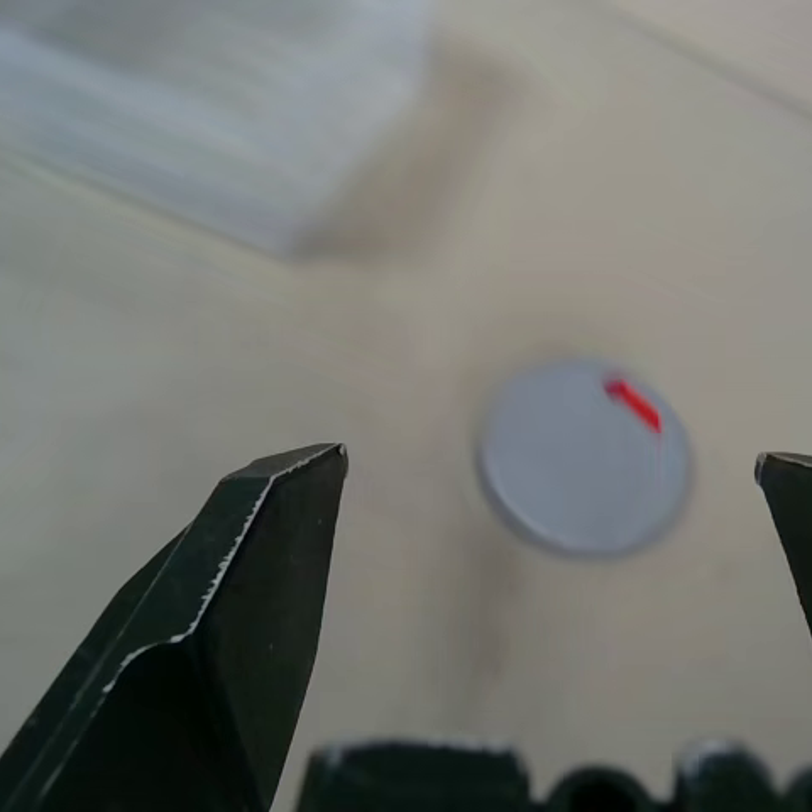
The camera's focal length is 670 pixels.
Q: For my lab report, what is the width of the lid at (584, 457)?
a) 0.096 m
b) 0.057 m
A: b
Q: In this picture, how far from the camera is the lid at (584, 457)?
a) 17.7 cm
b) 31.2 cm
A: a
